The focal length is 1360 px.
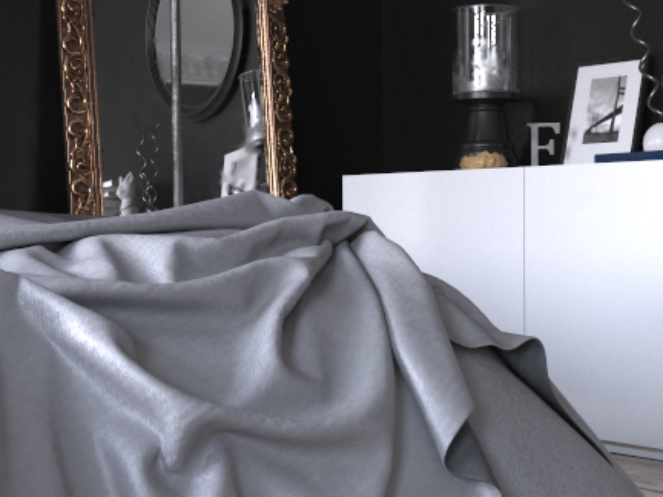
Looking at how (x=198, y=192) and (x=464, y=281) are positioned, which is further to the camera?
(x=198, y=192)

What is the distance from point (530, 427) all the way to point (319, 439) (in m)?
0.50

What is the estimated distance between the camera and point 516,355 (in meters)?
2.51

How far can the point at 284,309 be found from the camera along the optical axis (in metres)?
2.14

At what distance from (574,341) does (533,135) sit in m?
0.97

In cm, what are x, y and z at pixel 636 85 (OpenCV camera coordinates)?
(106, -57, 474)

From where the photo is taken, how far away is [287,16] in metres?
5.55

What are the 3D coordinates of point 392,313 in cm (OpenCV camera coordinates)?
(10, 11, 228)

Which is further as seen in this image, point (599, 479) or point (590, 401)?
point (590, 401)

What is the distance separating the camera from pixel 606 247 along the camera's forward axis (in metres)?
4.06

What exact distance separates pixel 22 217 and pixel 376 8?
3.43m

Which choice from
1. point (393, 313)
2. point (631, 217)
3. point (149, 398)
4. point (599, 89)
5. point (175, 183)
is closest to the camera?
point (149, 398)

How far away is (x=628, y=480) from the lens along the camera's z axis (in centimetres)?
258

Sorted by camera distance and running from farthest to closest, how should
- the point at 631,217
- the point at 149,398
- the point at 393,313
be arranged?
the point at 631,217 > the point at 393,313 > the point at 149,398

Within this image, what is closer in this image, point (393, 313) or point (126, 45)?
point (393, 313)

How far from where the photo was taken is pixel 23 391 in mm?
1882

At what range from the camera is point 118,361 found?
1910mm

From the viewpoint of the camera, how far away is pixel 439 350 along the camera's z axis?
2250 mm

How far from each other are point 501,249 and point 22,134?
5.73 ft

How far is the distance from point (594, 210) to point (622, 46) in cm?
98

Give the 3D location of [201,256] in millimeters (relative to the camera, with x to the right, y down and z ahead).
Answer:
(-216, 14, 2273)

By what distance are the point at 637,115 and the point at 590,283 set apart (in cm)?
85

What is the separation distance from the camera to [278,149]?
535 centimetres
